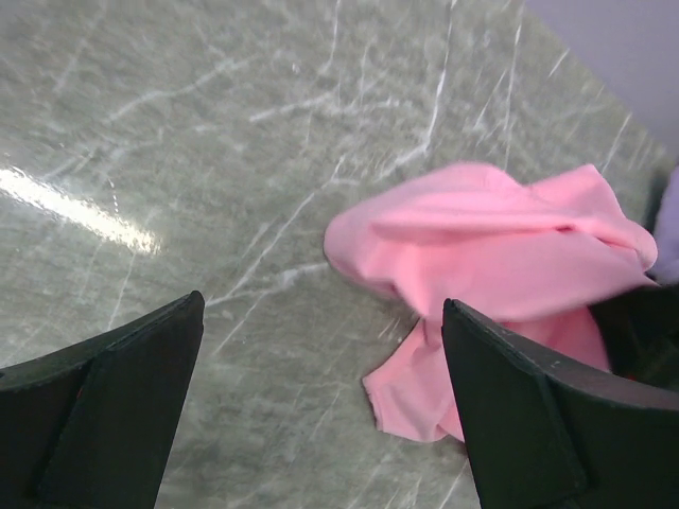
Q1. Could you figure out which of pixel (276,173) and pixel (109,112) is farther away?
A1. pixel (276,173)

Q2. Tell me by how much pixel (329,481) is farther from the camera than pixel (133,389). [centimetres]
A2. 23.5

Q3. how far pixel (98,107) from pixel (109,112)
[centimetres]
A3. 0.8

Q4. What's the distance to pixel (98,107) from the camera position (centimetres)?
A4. 28.4

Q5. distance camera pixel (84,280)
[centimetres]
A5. 27.1

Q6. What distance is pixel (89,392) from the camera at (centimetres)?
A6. 8.3

